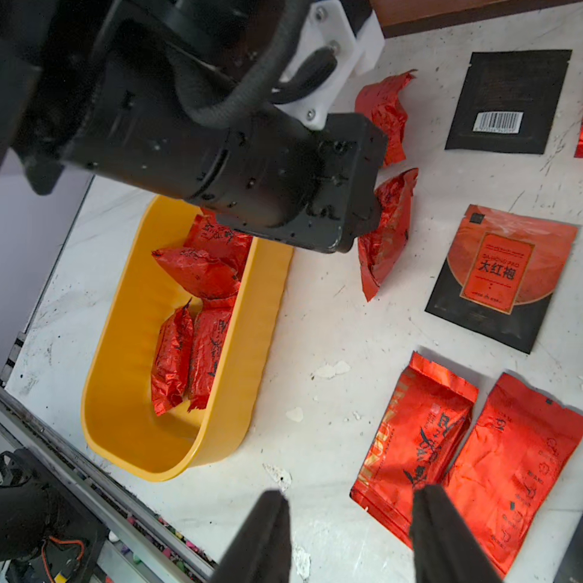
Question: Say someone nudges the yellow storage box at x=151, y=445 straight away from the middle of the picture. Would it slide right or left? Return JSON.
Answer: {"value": "left"}

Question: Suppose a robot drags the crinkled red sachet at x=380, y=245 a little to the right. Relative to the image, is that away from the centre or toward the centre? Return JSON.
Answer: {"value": "away from the centre"}

